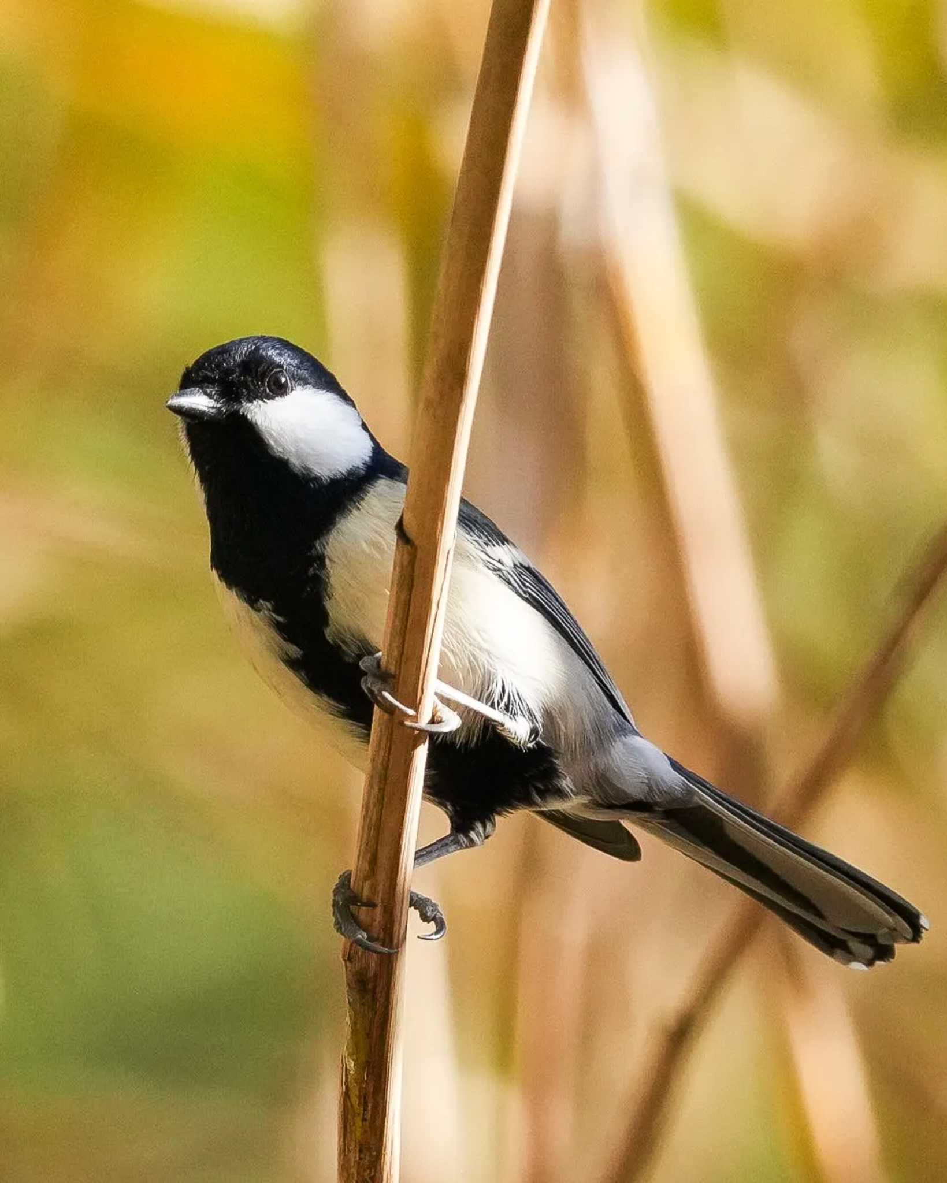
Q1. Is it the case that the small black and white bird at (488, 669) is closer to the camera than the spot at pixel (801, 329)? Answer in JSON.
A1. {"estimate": true}

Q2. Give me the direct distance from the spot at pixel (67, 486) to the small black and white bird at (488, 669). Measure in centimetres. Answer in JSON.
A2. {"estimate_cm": 12.1}

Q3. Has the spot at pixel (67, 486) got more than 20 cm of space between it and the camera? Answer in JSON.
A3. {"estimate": true}

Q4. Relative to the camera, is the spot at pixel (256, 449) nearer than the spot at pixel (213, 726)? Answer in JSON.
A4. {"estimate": true}

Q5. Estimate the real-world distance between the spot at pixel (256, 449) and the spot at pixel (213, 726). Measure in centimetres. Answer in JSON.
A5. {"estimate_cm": 11.7}

